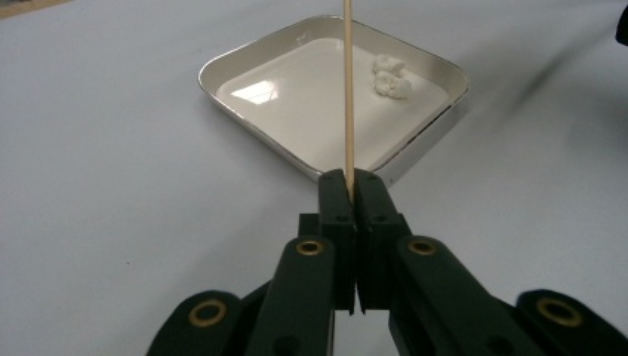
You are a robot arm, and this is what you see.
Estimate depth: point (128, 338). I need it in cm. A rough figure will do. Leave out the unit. 13
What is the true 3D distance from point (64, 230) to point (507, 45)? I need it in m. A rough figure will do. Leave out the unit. 0.37
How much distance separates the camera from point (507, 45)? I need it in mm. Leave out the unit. 297
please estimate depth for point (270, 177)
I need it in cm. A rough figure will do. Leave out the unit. 19
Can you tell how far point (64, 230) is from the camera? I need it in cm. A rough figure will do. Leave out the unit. 16
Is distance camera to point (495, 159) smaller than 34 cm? Yes.
